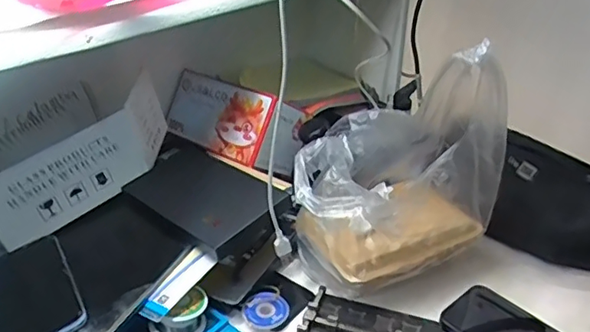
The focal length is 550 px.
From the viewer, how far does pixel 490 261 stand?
25.21 inches

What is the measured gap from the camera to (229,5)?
1.875 feet

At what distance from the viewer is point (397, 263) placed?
0.55 m

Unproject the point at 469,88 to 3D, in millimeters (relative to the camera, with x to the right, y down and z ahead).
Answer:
(171, -76, 538)

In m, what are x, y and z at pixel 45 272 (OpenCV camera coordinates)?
(-0.269, 0.115, 0.592)

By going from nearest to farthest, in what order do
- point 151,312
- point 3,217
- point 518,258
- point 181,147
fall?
point 151,312 → point 3,217 → point 518,258 → point 181,147

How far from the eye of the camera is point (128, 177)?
2.049 ft

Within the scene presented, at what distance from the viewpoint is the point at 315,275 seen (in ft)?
1.93

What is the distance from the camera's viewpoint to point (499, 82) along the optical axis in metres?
0.51

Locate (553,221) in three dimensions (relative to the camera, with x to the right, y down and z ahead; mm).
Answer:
(284, 61, 603)

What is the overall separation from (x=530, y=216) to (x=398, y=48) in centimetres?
40.2

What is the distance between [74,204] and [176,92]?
0.25m

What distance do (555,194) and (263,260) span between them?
1.087 ft

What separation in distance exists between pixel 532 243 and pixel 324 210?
0.28m

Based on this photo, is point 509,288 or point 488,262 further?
point 488,262

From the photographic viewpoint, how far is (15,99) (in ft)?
2.03

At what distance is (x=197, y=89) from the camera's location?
0.77m

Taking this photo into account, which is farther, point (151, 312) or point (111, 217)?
point (111, 217)

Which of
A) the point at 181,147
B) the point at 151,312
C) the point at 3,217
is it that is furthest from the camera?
the point at 181,147

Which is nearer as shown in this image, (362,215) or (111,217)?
(362,215)

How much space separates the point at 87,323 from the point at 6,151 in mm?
258

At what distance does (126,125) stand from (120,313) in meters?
0.21

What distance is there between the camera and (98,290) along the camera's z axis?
0.61 m
